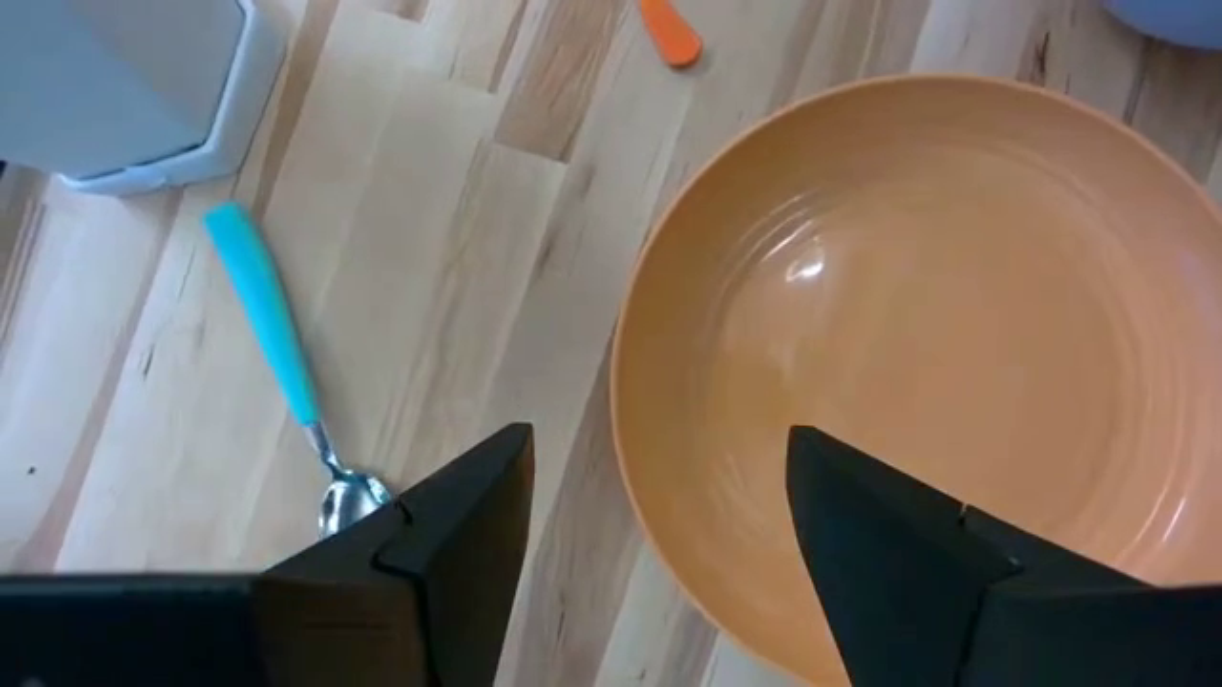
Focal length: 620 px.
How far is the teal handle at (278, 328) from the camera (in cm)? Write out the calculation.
Real size ≈ 11.2 cm
Edges: (222, 206), (320, 419)
Size in the image = √((320 - 222)² + (419 - 206)²) = 234 px
Distance from the camera = focal length × real size / size in the image = 620 × 11.2 / 234 = 29.7 cm
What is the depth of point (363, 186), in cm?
29.3
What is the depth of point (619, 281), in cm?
28.1
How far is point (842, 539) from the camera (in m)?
0.086
